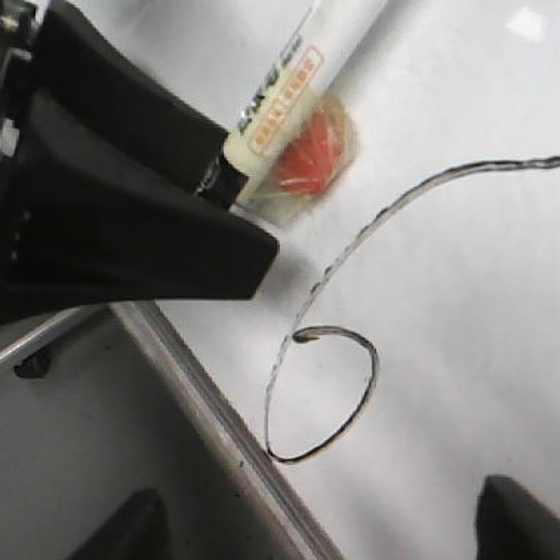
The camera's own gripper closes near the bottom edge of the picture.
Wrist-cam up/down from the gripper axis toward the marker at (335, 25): up
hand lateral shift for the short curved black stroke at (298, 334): 0.7 centimeters left
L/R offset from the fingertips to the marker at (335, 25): 0.4 centimeters right
